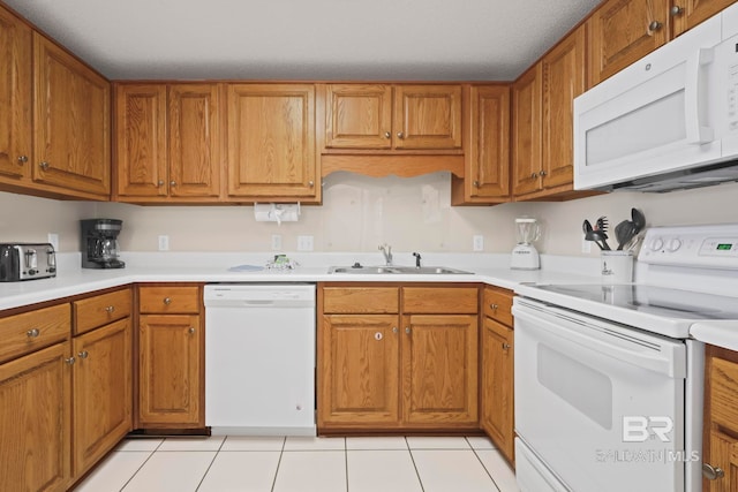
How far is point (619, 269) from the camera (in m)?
1.930
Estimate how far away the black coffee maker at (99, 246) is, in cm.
272.3
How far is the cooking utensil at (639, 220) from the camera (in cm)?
195.0
